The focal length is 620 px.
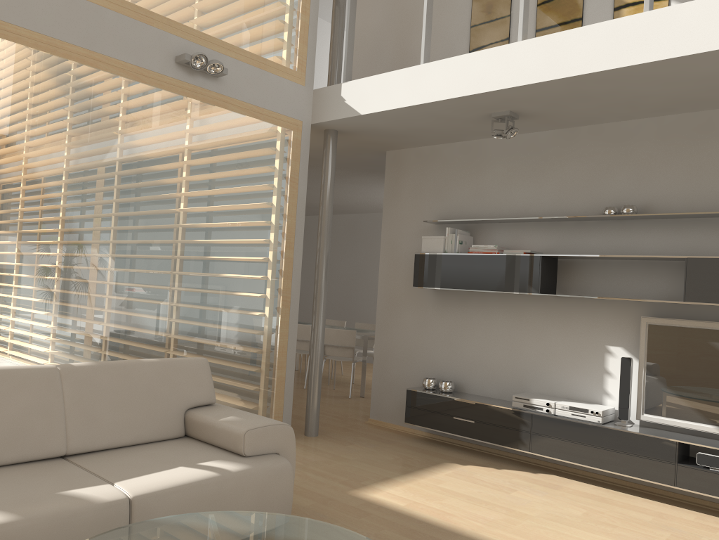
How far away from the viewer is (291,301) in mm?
5254

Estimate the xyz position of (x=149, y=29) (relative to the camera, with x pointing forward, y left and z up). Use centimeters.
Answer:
(422, 142, 163)

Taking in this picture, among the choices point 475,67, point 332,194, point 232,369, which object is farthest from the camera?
point 332,194

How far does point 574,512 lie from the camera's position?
3903 millimetres

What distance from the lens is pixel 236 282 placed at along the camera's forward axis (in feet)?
15.9

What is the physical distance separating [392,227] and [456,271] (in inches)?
43.0

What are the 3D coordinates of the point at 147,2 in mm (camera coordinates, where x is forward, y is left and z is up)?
(4208, 1431, 1805)

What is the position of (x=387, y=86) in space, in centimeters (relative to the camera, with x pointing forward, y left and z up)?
(483, -22, 142)

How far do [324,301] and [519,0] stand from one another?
10.2 feet

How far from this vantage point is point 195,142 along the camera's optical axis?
4.52 meters

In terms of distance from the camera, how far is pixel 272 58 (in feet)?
16.5

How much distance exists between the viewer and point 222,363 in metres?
4.75

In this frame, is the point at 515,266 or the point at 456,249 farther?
the point at 456,249

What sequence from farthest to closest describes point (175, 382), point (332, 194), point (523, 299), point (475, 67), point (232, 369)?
1. point (332, 194)
2. point (523, 299)
3. point (232, 369)
4. point (475, 67)
5. point (175, 382)

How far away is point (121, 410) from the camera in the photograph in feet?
10.5

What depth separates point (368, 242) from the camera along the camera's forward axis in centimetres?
1134

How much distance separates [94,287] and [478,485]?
2.90m

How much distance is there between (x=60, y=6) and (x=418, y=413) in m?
4.02

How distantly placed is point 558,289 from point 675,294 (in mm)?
860

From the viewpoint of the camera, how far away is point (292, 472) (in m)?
3.22

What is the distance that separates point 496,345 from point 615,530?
1.90 metres

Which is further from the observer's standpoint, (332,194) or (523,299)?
(332,194)

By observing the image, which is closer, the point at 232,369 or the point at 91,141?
the point at 91,141
